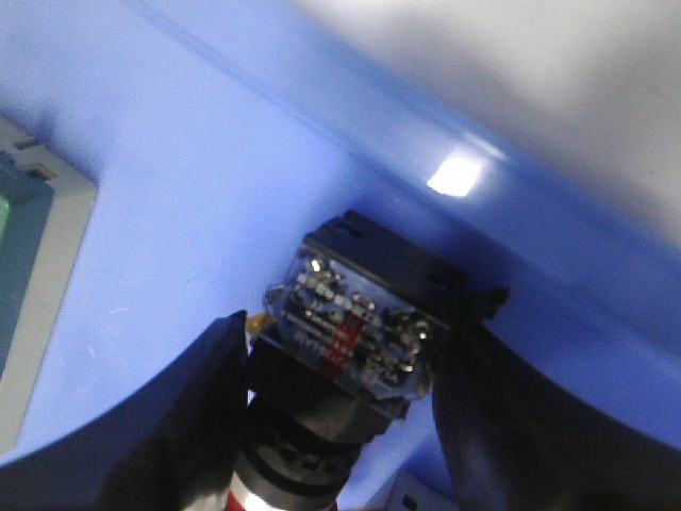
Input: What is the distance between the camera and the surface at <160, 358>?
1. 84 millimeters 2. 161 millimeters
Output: 2.
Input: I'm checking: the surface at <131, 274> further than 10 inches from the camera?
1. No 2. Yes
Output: 1.
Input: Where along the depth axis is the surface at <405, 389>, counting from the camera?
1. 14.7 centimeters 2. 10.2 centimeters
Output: 2.
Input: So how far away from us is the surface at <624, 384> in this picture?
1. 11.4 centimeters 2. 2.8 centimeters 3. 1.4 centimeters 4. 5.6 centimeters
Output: 1.
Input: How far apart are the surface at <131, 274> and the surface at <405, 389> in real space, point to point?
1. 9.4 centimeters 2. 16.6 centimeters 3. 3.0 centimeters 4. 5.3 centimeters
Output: 1.
